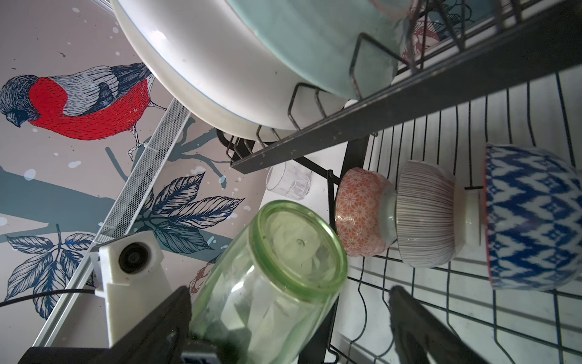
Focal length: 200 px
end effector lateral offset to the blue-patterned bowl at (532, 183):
right: 15.9 centimeters
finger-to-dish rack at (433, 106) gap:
9.5 centimeters
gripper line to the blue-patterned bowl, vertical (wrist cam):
up: 2.5 centimeters
